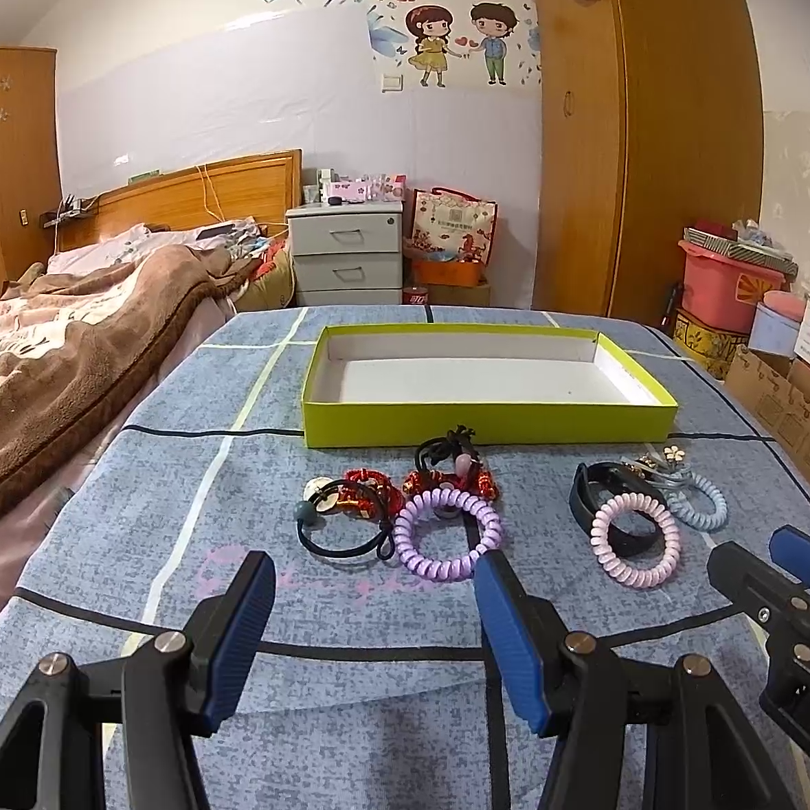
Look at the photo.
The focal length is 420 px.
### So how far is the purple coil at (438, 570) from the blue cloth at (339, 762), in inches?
3.9 in.

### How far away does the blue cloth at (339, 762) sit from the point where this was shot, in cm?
12.1 cm.

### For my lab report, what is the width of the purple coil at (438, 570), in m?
0.053 m.

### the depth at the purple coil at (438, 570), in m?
0.189 m.

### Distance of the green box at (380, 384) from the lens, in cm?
34.8 cm.

